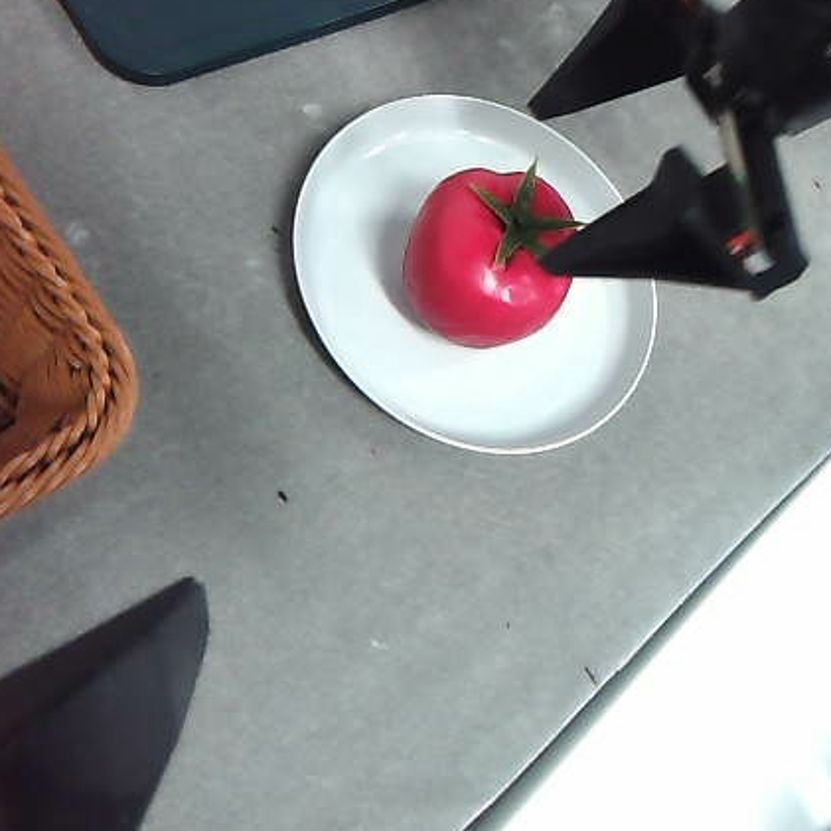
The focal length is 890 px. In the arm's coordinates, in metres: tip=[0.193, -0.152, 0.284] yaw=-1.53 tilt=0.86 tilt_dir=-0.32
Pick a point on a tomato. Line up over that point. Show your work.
Tomato: pixel (482, 259)
Where the gripper would land: (288, 730)
Gap right in the picture ~ 0.050 m
Gap up in the picture ~ 0.182 m
Picture right, in the arm's axes = (cos(yaw), sin(yaw)) = (cos(-1.53), sin(-1.53)) = (0.041, -0.999)
Picture up, in the arm's axes = (-sin(yaw), cos(yaw)) = (0.999, 0.041)
Move = gap right * picture right + gap up * picture up = 0.050 * (0.041, -0.999) + 0.182 * (0.999, 0.041) = (0.184, -0.042) m
Goal = tip + move = (0.193, -0.152) + (0.184, -0.042) = (0.377, -0.194) m
Distance to move = sqrt(0.184**2 + (-0.042)**2) = 0.189 m
Lined up to begin with (within 0.02 m)? 0.189 >= 0.02, so no
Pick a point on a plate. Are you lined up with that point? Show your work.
Plate: pixel (389, 352)
Where the gripper would land: (288, 730)
Gap right in the picture ~ 0.026 m
Gap up in the picture ~ 0.161 m
Picture right, in the arm's axes = (cos(yaw), sin(yaw)) = (cos(-1.53), sin(-1.53)) = (0.041, -0.999)
Picture up, in the arm's axes = (-sin(yaw), cos(yaw)) = (0.999, 0.041)
Move = gap right * picture right + gap up * picture up = 0.026 * (0.041, -0.999) + 0.161 * (0.999, 0.041) = (0.162, -0.019) m
Goal = tip + move = (0.193, -0.152) + (0.162, -0.019) = (0.355, -0.171) m
Distance to move = sqrt(0.162**2 + (-0.019)**2) = 0.163 m
Lined up (within 0.02 m)? 0.163 >= 0.02, so no
